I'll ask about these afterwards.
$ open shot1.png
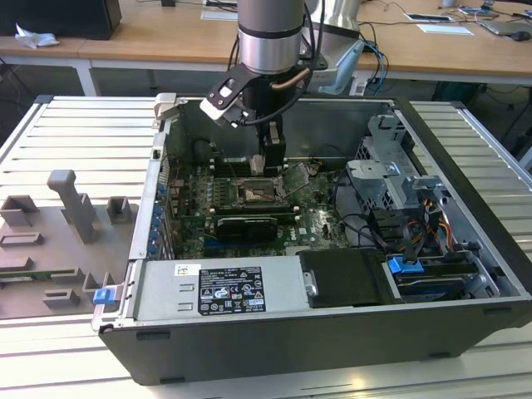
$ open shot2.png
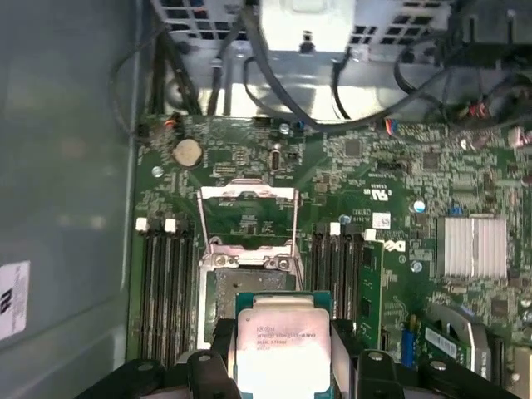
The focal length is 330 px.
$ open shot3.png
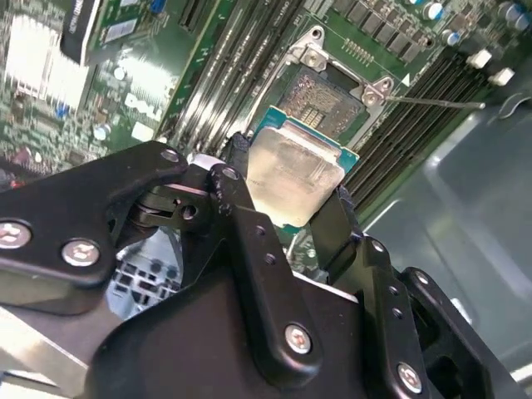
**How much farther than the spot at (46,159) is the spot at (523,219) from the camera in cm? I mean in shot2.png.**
The additional distance from the camera to the spot at (523,219), beyond the spot at (46,159), is 9.0 centimeters.

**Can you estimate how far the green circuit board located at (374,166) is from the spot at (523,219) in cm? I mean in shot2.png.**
As the crow flies, the spot at (523,219) to the green circuit board located at (374,166) is 11.5 centimeters.

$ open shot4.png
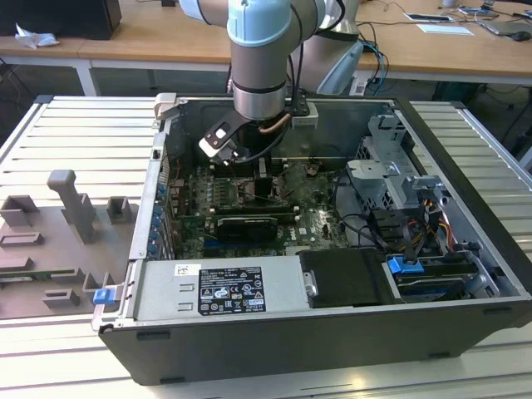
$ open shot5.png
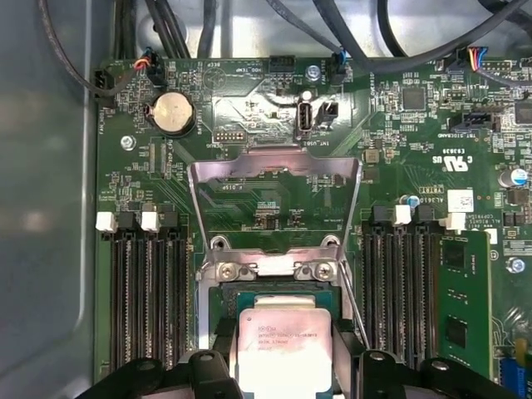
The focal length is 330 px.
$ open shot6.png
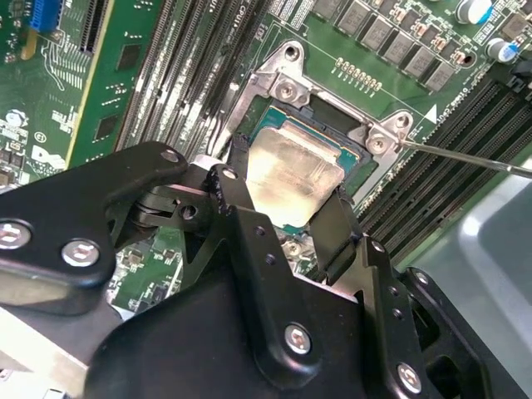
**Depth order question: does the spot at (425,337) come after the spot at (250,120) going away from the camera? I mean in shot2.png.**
No

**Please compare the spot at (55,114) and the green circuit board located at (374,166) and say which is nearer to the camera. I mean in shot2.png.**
From the camera's viewpoint, the closer of the spot at (55,114) and the green circuit board located at (374,166) is the spot at (55,114).

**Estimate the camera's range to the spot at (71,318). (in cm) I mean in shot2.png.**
The spot at (71,318) lies at roughly 17.9 centimeters from the camera.

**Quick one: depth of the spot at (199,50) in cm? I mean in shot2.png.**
Relative to the camera, the spot at (199,50) sits at a depth of 27.0 centimeters.

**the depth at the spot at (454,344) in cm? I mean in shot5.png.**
The spot at (454,344) has a depth from the camera of 14.5 centimeters.

